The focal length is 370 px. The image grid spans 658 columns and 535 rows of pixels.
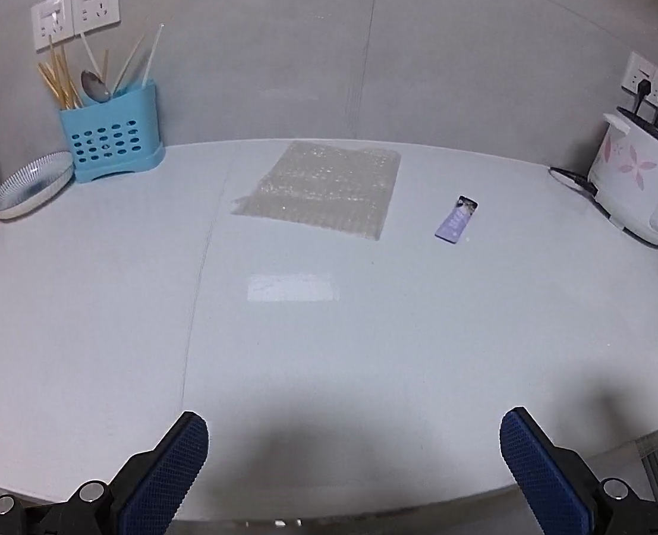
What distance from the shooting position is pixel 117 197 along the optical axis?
45.5cm

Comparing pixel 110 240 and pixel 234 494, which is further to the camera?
pixel 110 240

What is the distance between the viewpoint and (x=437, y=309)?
13.20 inches

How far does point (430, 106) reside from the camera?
1.850 ft

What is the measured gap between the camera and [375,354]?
11.54 inches

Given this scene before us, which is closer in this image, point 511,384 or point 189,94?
point 511,384

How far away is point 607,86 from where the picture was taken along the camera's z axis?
50.2 cm

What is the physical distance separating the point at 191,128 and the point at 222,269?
334 millimetres

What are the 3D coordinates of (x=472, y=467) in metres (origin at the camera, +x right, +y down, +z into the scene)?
(0.105, 0.144, 0.222)

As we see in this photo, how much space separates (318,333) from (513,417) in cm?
22.4

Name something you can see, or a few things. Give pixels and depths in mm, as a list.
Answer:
- purple wrapper (456, 218): 444 mm
- white counter (295, 342): 298 mm
- blue utensil holder (112, 128): 449 mm

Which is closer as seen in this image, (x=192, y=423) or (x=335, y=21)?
(x=192, y=423)

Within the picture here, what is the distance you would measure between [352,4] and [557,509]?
0.588m

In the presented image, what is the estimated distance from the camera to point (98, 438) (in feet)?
0.714

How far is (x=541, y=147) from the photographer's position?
0.615 metres

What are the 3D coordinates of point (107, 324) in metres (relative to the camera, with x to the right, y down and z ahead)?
(-0.210, 0.047, 0.297)

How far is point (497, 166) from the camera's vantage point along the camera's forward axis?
1.971 ft

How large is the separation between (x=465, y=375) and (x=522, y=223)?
293mm
